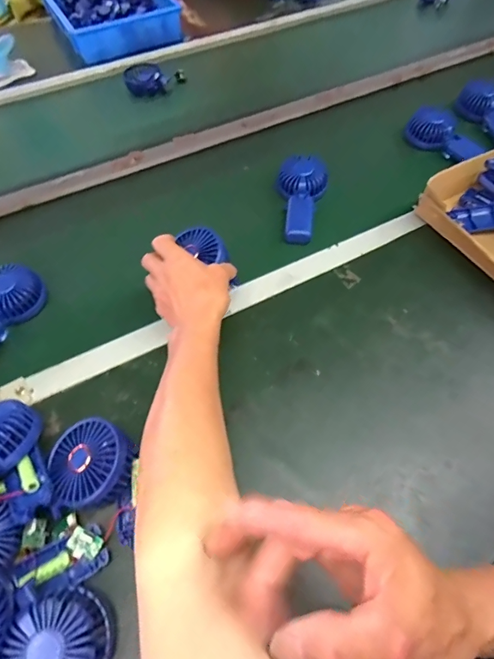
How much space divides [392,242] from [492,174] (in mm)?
184

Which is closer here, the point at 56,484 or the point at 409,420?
the point at 56,484

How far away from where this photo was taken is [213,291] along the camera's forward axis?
0.444m

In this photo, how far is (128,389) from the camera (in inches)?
20.69

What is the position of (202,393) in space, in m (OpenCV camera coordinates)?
(-0.039, 0.056, 0.362)

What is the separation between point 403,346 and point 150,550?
0.410 m

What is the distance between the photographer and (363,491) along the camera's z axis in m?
0.440

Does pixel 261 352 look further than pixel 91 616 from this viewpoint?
Yes

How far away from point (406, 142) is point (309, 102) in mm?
238

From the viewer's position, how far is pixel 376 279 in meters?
0.595

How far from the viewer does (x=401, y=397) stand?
50.7 centimetres

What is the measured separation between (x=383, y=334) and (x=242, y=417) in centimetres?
21.9

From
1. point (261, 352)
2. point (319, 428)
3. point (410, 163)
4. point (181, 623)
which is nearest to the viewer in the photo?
point (181, 623)

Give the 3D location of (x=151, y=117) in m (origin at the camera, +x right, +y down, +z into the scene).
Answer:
(-0.232, -0.514, 0.998)

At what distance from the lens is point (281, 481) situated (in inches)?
17.70

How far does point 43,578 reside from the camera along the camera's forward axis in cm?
39.0

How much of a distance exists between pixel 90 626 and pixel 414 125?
0.916 meters

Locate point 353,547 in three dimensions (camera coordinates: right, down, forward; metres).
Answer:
(0.057, 0.118, 0.223)

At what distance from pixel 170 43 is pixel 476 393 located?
1112mm

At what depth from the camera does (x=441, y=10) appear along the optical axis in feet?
3.916

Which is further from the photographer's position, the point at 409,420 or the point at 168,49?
the point at 168,49

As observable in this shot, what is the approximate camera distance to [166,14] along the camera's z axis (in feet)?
3.398

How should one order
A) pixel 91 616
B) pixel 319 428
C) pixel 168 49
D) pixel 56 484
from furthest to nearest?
pixel 168 49
pixel 319 428
pixel 56 484
pixel 91 616
